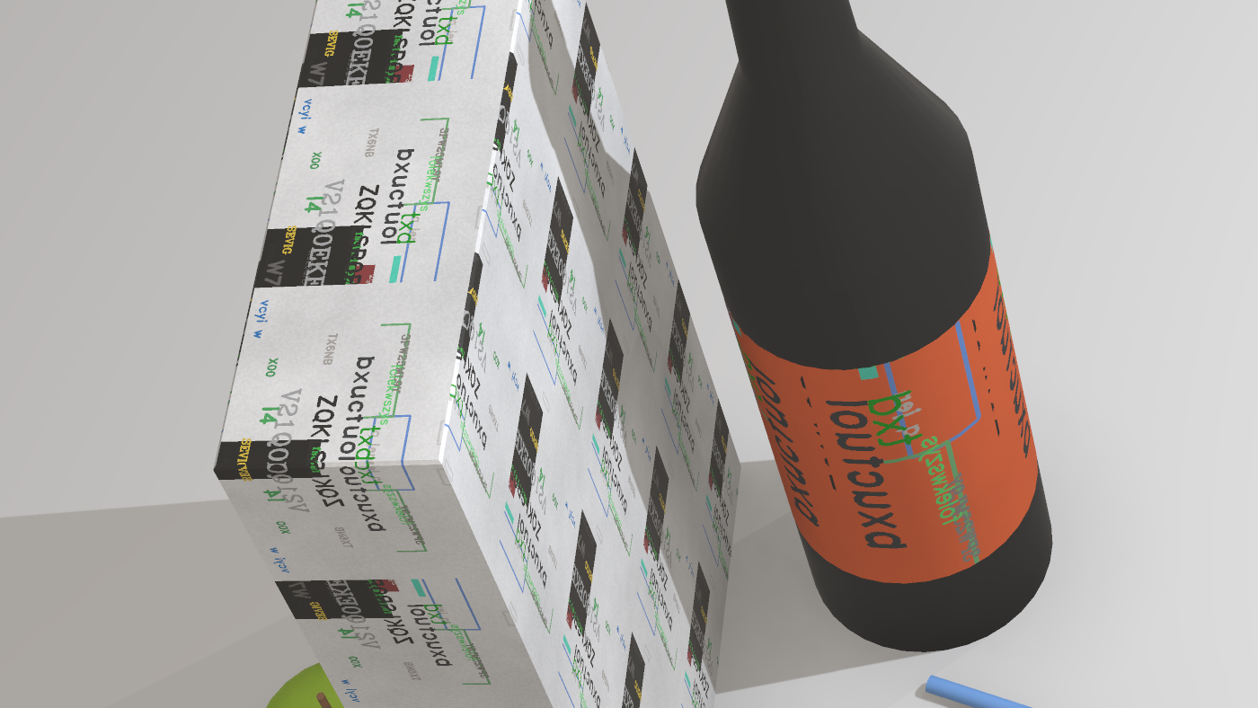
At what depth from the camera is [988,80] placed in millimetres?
1184

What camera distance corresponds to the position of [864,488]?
3.234 ft

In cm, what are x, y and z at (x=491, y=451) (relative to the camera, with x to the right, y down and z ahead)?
(-3.3, 2.3, 83.0)

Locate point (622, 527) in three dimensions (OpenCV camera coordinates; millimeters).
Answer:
(-2, 48, 954)

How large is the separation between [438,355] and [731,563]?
0.987 feet

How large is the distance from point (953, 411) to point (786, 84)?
132 millimetres

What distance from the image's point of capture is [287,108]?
124.7 centimetres

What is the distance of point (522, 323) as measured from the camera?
0.860m

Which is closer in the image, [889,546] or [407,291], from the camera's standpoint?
[407,291]

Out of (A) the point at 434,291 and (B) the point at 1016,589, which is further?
(B) the point at 1016,589

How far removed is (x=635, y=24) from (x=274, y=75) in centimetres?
13.5

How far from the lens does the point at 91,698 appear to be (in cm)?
111.3

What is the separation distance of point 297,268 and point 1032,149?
1.304 feet

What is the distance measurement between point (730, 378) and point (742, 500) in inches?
1.93

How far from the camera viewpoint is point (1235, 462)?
1.073m

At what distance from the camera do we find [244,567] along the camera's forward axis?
1130mm

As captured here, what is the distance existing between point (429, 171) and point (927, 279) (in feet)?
0.497

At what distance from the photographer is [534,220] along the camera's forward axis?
874 mm

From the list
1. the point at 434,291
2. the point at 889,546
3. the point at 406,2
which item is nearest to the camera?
the point at 434,291

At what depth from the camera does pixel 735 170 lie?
906 mm

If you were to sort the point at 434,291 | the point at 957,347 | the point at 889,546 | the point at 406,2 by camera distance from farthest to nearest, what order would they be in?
the point at 889,546 → the point at 957,347 → the point at 406,2 → the point at 434,291

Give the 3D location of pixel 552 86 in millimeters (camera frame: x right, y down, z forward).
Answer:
(-20, -69, 895)
